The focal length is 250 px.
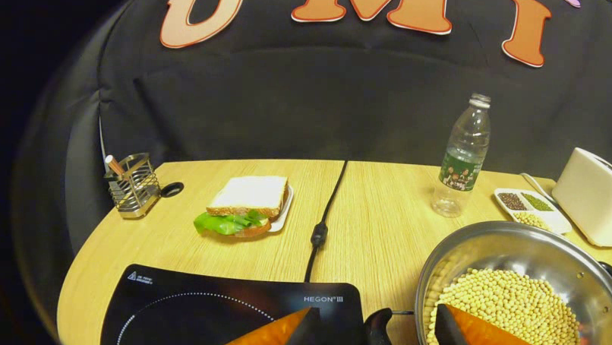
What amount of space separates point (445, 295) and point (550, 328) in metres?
0.15

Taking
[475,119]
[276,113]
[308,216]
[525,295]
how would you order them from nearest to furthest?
[525,295], [475,119], [308,216], [276,113]

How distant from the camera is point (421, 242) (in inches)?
11.57

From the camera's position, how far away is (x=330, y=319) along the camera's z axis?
158 millimetres

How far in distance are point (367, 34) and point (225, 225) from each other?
1.703 feet

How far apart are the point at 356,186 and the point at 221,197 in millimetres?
242

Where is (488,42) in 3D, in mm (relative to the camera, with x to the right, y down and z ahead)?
(407, -409, 403)

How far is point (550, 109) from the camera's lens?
433 millimetres

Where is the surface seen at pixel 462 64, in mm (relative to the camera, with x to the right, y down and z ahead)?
(350, -328, 455)

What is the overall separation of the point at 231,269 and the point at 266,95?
46.6cm

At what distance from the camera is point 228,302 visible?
0.18 metres

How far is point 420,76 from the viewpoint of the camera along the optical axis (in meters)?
0.50

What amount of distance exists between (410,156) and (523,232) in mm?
433

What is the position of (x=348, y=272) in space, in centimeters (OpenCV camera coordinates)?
(4.6, 13.3, 26.0)

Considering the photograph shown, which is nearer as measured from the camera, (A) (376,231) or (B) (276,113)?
(A) (376,231)

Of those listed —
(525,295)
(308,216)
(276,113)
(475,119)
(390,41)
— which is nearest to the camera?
(525,295)

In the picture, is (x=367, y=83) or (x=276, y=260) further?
(x=367, y=83)

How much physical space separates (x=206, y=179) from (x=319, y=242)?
326 millimetres

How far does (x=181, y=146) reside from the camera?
70.2 centimetres

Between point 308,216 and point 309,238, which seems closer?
point 309,238

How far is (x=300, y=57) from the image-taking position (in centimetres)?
52.2

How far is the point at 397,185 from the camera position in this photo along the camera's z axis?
44.0cm

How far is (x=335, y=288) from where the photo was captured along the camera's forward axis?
18.6 cm
